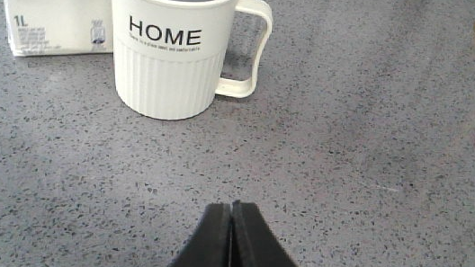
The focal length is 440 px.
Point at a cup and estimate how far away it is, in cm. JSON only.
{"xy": [167, 76], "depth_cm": 28.8}
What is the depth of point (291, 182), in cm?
29.9
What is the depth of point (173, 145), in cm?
30.3
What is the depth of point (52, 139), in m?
0.286
